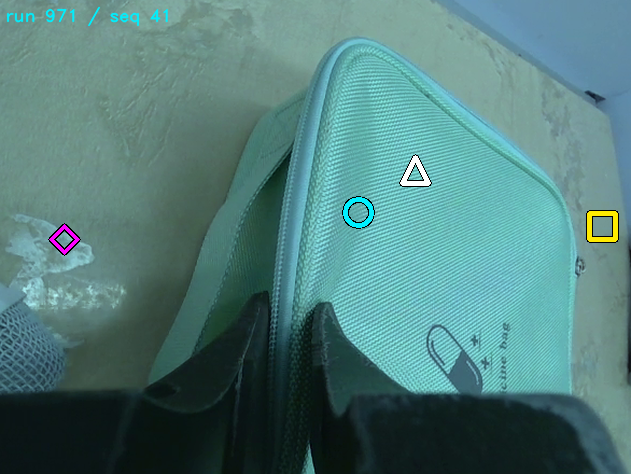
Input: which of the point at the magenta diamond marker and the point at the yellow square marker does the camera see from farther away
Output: The point at the yellow square marker.
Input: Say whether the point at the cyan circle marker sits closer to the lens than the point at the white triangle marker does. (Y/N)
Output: Y.
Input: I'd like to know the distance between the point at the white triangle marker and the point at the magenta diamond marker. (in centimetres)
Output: About 15.2 centimeters.
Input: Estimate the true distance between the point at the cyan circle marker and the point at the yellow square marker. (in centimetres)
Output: About 56.0 centimeters.
